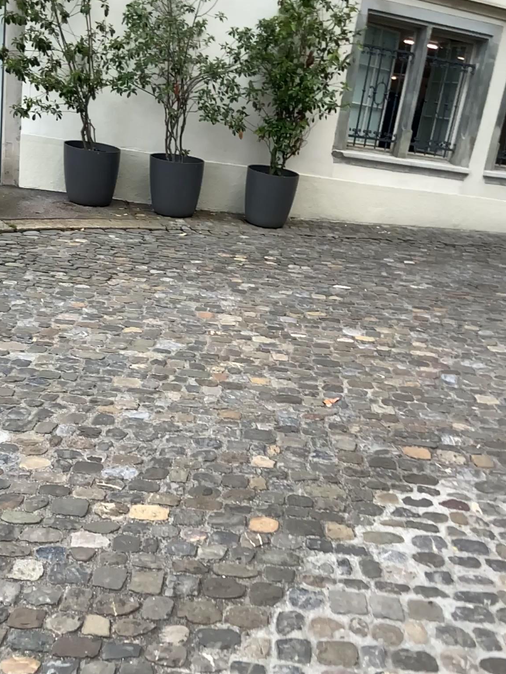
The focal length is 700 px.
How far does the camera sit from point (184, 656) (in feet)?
5.68

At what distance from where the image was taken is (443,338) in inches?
172

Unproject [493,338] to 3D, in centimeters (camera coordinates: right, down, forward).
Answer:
(154, 1, 449)

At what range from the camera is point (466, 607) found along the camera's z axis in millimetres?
2016

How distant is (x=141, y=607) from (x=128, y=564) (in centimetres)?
18

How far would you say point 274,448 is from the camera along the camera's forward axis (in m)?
2.80

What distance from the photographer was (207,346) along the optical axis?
3781 millimetres

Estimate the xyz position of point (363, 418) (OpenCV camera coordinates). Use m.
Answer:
(0.50, 0.37, 3.14)

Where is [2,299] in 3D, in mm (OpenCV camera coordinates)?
(-1455, -218, 4115)

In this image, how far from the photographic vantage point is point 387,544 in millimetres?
2264

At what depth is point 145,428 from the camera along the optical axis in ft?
9.35

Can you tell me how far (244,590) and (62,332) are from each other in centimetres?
213

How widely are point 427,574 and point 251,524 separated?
571 millimetres

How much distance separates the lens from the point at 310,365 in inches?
145

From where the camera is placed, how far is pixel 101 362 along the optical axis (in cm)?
342

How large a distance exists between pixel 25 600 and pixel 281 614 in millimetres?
681

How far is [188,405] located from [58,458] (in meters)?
0.69

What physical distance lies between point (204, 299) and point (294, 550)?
8.41 ft
